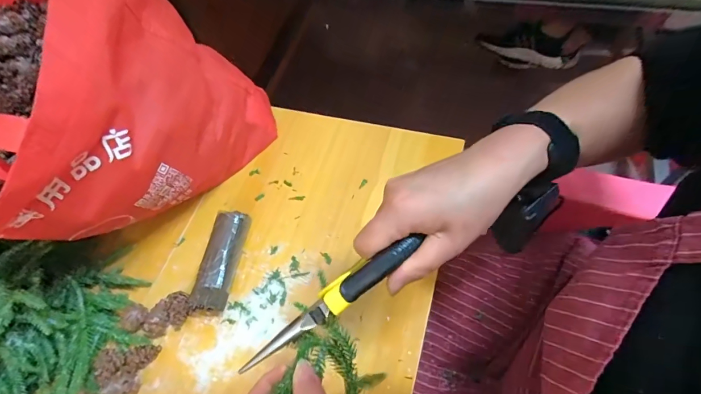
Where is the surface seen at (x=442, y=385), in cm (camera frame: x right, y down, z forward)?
(9.9, 20.5, 40.5)

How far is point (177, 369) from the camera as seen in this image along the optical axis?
1.214 ft

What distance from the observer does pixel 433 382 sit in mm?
407

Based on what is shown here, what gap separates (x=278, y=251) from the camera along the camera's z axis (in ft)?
1.386

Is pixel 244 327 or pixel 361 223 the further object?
pixel 361 223

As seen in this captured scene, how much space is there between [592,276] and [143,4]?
46.2 cm

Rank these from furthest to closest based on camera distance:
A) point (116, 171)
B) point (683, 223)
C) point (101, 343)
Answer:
point (101, 343) → point (116, 171) → point (683, 223)

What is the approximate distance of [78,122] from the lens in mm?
284

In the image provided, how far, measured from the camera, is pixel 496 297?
1.344 feet

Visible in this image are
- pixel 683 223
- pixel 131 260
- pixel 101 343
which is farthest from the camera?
pixel 131 260

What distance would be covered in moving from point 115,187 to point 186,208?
0.132 metres

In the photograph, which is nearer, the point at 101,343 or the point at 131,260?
the point at 101,343

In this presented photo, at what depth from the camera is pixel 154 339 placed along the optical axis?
1.266 feet

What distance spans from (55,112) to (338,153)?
0.288m

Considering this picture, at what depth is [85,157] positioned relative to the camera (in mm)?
305

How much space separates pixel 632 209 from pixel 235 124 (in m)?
0.463

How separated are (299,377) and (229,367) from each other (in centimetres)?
17.4

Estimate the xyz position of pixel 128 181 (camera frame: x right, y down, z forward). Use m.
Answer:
(-0.203, -0.014, 0.342)

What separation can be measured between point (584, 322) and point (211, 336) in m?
0.331

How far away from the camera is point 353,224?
0.436 metres

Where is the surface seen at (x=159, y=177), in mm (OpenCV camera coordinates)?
(-190, -19, 372)

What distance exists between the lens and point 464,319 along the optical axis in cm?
40.9

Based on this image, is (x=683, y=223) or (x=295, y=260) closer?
(x=683, y=223)
